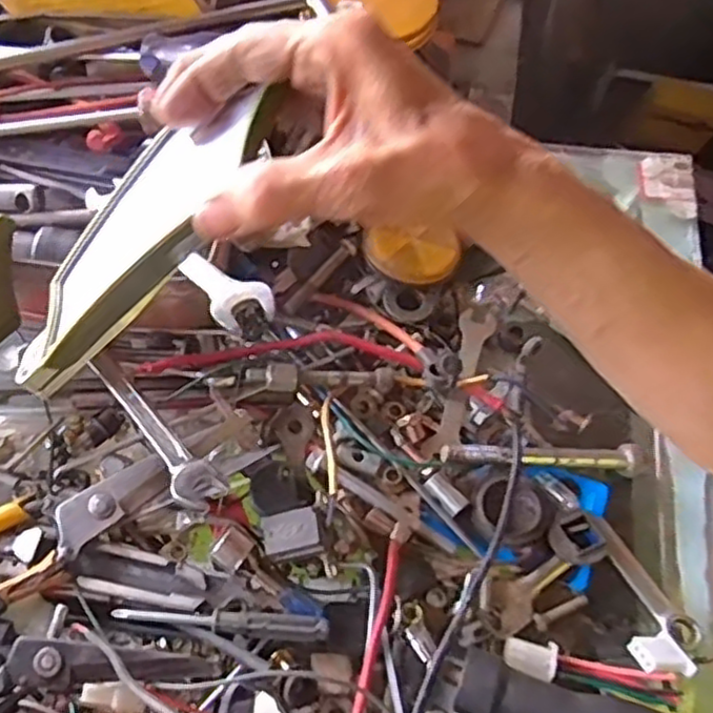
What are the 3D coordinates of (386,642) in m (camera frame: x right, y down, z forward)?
(0.011, 0.128, 0.321)

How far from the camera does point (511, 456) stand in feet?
1.201

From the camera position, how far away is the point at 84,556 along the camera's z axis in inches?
12.59

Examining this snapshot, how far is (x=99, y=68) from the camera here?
17.33 inches

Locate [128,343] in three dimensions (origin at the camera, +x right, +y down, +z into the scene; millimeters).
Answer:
(-131, -7, 392)

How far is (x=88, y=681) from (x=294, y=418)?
161 millimetres

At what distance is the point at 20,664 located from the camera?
0.278m

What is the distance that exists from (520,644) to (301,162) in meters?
0.229

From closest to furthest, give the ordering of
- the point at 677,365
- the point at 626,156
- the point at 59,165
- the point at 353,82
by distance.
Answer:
the point at 353,82
the point at 677,365
the point at 59,165
the point at 626,156

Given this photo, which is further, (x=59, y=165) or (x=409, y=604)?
(x=59, y=165)

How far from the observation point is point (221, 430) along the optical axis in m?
0.348

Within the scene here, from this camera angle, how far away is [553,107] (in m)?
1.582

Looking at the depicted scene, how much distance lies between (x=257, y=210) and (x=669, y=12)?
173.3 cm

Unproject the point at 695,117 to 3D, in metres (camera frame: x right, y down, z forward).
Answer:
(0.561, -0.405, 1.377)

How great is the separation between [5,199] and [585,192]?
29.9 centimetres

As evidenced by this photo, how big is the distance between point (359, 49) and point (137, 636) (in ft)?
0.866

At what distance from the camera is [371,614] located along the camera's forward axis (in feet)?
1.082

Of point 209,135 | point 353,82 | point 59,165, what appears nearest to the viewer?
point 353,82

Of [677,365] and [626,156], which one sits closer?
[677,365]

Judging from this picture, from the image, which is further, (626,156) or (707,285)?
(626,156)

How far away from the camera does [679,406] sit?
0.342 meters

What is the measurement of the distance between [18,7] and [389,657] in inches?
17.88

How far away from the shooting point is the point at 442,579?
1.138 ft
